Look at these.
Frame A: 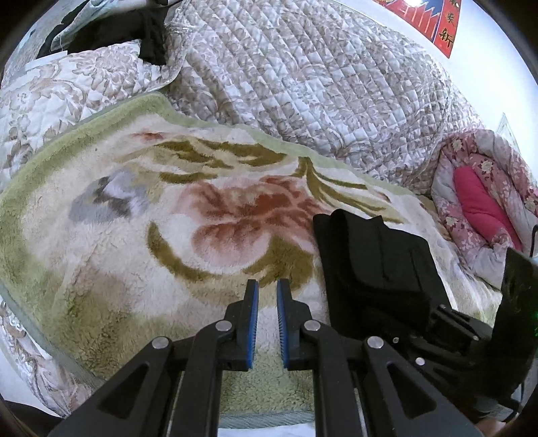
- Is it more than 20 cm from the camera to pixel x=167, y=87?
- yes
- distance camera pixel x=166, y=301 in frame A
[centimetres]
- ~13.7 cm
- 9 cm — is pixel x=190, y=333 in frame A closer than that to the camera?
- no
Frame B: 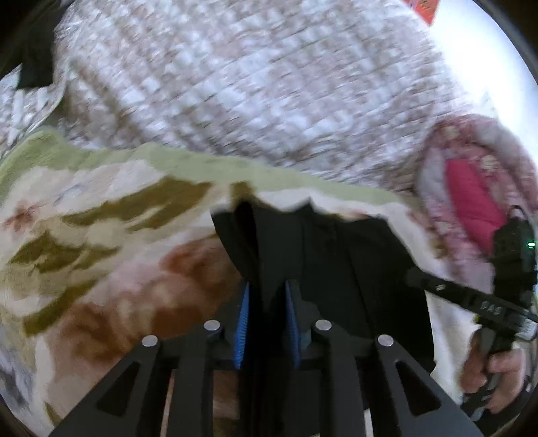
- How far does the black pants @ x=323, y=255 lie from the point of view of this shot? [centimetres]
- ~17.1 cm
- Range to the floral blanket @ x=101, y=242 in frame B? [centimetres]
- ~15.0 cm
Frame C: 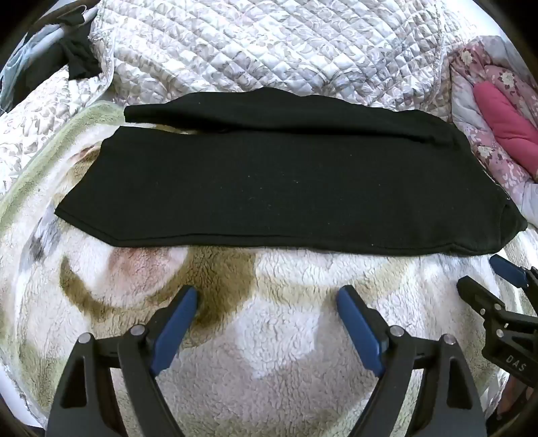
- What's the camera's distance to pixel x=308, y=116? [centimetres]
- ~22.5 cm
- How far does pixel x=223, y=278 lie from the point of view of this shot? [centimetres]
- ~11.7 cm
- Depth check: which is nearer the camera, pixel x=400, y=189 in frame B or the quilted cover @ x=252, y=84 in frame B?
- the quilted cover @ x=252, y=84 in frame B
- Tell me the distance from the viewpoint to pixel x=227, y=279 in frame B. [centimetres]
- ~17.7 cm
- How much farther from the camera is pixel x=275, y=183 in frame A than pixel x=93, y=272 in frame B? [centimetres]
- 16.8 cm
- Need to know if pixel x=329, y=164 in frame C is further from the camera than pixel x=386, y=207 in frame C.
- yes
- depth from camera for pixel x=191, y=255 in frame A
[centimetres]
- ~17.9 cm
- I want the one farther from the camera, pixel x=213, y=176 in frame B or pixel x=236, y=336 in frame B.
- pixel x=213, y=176 in frame B
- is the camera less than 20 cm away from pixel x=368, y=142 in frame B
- no
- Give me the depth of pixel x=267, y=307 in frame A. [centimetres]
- ~15.9 cm
